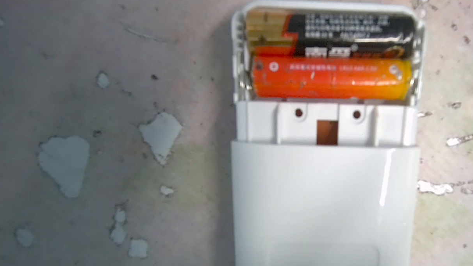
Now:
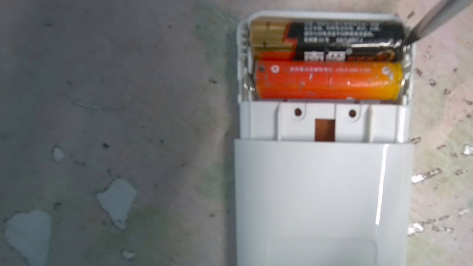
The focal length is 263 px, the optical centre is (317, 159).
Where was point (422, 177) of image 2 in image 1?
[457, 141]
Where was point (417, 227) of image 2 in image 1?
[447, 188]
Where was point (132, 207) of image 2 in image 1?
[175, 142]
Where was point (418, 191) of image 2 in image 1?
[452, 154]
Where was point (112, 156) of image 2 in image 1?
[160, 89]
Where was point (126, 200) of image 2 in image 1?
[170, 135]
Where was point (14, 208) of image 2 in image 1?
[50, 132]
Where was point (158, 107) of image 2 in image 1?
[213, 44]
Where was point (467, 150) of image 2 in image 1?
out of view
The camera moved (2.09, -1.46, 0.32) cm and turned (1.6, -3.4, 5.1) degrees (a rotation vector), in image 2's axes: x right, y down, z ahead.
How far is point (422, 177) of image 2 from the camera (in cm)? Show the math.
Match in image 1: (457, 141)
Lens distortion: small
Corrected for the turn = (457, 141) rotated by (-1.6, 3.4, -5.1) degrees = (475, 134)
Shift in x = 475 − 422 = 53 px
Pixels from centre = 475 − 317 = 158 px
Depth = (focal length × move right − pixels from centre × move ahead) ÷ shift = (263 × 2.09 − 158 × 0.32) ÷ 53 = (549.67 − 50.56) ÷ 53 = 499.11 ÷ 53 = 9.4 cm
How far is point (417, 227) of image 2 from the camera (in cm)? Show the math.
Match in image 1: (447, 188)
Lens distortion: small
Corrected for the turn = (447, 188) rotated by (-1.6, 3.4, -5.1) degrees = (470, 184)
Shift in x = 470 − 417 = 53 px
Pixels from centre = 470 − 317 = 153 px
Depth = (focal length × move right − pixels from centre × move ahead) ÷ shift = (263 × 2.09 − 153 × 0.32) ÷ 53 = (549.67 − 48.96) ÷ 53 = 500.71 ÷ 53 = 9.4 cm
